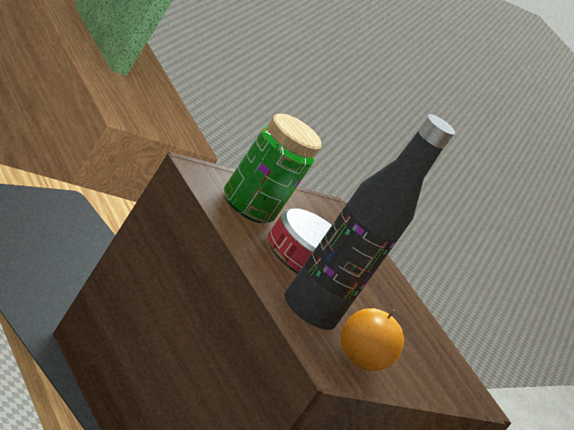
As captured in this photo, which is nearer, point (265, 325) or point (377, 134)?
point (265, 325)

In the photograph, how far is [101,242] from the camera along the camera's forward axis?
2109 millimetres

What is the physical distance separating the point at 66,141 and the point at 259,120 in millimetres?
1495

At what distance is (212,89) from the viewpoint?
494.6cm

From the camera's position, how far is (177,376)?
1.691 metres

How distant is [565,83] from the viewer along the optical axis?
7.338 m

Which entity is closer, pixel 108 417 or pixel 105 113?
pixel 108 417

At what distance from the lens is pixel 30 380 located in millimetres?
1807

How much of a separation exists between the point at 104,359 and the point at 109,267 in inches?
3.93

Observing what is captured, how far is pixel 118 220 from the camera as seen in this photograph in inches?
86.09

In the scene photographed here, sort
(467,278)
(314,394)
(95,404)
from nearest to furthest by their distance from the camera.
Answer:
(314,394), (95,404), (467,278)

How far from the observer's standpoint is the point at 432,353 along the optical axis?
173.6 centimetres

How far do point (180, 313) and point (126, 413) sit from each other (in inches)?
4.93

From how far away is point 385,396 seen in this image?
5.242 ft

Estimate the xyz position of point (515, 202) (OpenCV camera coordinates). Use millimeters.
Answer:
(759, -40, 5640)

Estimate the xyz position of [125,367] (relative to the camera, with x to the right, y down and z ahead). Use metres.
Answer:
(-0.168, 0.159, 1.759)

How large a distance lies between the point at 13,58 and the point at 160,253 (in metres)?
2.120

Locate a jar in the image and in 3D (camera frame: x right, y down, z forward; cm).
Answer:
(272, 168), at (-1.5, -4.7, 172.2)
